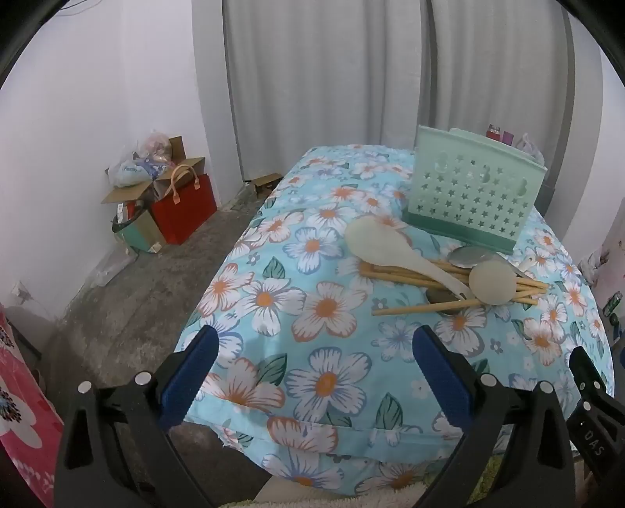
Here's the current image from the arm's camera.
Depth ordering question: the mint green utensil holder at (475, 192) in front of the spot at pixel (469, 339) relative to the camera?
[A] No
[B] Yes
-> [A] No
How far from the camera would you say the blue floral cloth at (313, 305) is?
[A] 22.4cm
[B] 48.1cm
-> [A] 22.4cm
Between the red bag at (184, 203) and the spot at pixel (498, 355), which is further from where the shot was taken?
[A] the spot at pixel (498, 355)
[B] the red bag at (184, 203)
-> [B] the red bag at (184, 203)
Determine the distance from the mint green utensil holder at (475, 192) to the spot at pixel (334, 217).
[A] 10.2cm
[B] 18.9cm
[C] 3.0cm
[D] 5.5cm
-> [B] 18.9cm
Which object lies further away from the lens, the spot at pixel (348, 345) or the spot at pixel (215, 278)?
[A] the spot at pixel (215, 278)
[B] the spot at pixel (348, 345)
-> [A] the spot at pixel (215, 278)
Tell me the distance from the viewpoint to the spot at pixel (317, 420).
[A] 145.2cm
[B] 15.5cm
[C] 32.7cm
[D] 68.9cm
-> [B] 15.5cm
